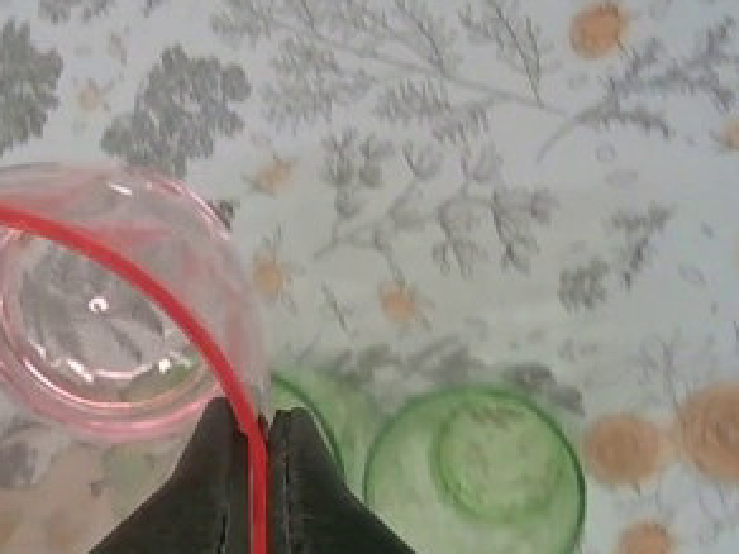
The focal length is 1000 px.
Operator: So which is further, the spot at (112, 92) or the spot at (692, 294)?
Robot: spot at (112, 92)
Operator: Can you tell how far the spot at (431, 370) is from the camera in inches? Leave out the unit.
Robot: 16
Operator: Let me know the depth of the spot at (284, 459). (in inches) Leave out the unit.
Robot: 5
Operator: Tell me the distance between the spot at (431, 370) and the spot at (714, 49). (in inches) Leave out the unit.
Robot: 6
